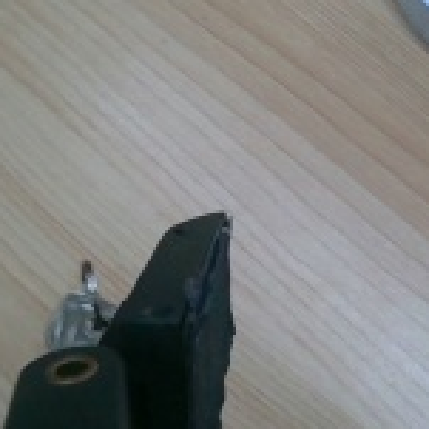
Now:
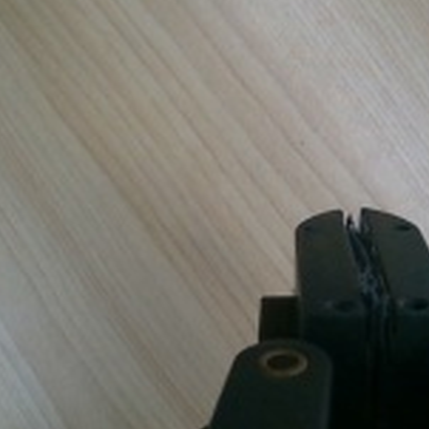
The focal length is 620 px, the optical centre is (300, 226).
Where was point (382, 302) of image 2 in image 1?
on the gripper
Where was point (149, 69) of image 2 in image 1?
out of view
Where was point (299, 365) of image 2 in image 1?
on the gripper
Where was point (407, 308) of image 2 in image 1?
on the gripper
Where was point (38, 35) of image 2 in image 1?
out of view
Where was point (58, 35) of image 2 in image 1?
out of view
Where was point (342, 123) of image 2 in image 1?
out of view
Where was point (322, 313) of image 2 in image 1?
on the gripper
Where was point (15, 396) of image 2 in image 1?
out of view
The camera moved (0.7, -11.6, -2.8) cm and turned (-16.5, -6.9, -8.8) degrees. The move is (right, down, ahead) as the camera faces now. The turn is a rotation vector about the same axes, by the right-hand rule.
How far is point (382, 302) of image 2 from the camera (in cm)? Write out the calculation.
In image 1: it moves with the camera, so can't triangulate
Depth by eye ~ 8.7 cm
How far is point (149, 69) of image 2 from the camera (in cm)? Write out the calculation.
In image 1: out of view, so can't triangulate
Depth by eye ~ 24.4 cm
